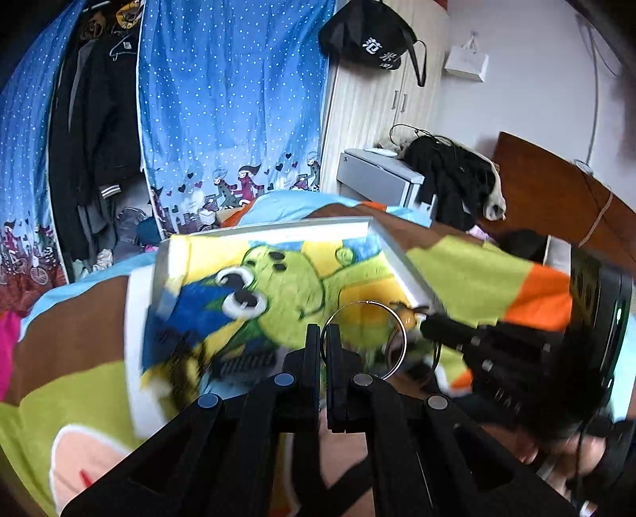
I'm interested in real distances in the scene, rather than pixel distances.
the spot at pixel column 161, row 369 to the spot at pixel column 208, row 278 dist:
145 millimeters
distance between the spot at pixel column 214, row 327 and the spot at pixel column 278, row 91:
745 millimeters
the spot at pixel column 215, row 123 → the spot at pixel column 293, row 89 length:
277 millimeters
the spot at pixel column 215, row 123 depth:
635 millimeters
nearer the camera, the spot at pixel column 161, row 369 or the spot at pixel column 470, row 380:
the spot at pixel column 161, row 369
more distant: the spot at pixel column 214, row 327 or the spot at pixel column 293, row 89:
the spot at pixel column 293, row 89
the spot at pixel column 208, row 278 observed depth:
298 millimeters
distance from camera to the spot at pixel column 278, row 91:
633 millimeters
